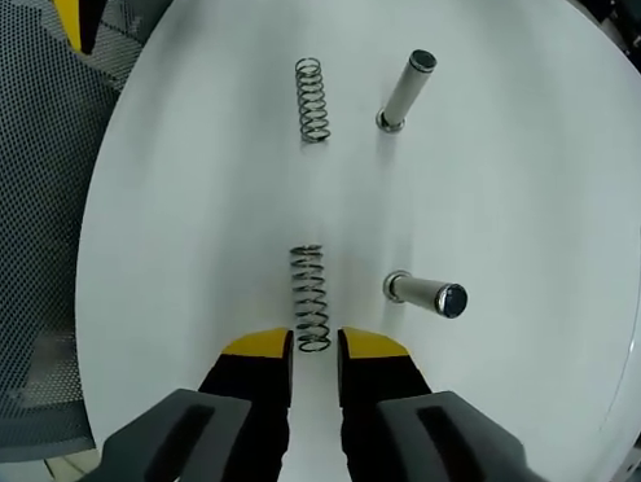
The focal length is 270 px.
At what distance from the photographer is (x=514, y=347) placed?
0.447ft

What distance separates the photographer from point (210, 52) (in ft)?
0.47

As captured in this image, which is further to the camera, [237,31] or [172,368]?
[237,31]

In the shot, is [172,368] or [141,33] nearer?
[172,368]

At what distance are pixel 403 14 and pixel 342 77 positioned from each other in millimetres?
94

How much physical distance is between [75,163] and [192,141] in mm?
120

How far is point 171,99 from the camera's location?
0.14m

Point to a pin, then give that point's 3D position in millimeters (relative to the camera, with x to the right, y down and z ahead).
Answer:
(426, 292), at (37, 18, 91)

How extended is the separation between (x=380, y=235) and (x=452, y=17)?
20.8cm

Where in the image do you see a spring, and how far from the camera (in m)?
(308, 286), 0.133 m

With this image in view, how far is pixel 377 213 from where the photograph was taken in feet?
0.46

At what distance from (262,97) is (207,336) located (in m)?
0.14

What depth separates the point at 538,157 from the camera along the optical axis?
0.491 ft

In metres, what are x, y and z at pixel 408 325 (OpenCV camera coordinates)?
(0.046, 0.045, 0.134)

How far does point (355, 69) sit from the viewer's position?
0.15 metres

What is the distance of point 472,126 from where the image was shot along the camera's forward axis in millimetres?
148

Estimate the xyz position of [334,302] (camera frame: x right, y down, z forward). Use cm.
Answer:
(0.7, 3.0, 13.3)

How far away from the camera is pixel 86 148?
0.15 meters
